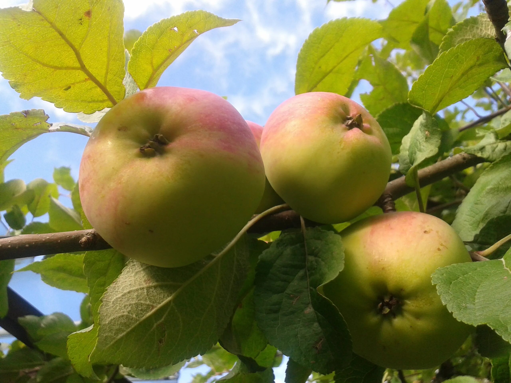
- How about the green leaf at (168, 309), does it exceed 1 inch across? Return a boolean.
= True
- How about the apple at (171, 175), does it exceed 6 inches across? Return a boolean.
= False
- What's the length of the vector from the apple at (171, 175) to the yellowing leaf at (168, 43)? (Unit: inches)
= 2.7
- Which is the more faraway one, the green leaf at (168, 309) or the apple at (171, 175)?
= green leaf
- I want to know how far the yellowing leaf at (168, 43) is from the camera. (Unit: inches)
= 9.1
